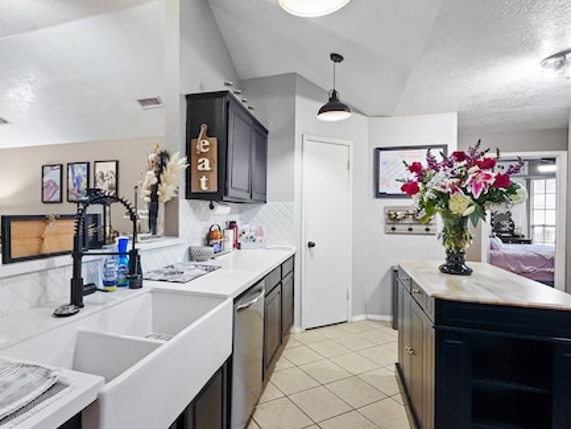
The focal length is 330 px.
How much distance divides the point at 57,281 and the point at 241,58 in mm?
3004

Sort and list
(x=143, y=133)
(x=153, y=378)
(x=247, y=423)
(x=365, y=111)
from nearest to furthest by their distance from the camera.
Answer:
(x=153, y=378)
(x=247, y=423)
(x=365, y=111)
(x=143, y=133)

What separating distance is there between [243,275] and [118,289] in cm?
73

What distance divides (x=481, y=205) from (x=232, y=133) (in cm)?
172

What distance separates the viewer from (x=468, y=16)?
2215 mm

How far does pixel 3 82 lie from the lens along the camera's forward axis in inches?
152

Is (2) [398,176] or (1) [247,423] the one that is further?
(2) [398,176]

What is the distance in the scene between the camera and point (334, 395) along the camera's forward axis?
8.04ft

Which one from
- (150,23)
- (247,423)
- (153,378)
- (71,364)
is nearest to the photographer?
(153,378)

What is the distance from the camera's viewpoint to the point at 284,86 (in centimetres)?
371

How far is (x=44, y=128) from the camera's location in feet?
15.8

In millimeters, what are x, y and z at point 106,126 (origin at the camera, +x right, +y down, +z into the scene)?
(-2756, -1351, 4728)

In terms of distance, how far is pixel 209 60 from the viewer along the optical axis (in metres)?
2.92

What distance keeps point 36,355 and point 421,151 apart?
411cm

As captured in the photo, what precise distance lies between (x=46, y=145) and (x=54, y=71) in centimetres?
216

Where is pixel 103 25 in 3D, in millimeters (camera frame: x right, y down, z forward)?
(-1842, -1897, 3102)

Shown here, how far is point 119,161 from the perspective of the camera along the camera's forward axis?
509 centimetres

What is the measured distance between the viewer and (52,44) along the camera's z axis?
10.9 ft

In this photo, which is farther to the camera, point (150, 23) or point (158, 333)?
point (150, 23)

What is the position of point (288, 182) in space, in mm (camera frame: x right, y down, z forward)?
(-4, -355, 3687)

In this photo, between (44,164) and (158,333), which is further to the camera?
(44,164)

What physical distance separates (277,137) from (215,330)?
108 inches

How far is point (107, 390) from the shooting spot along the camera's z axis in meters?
0.71
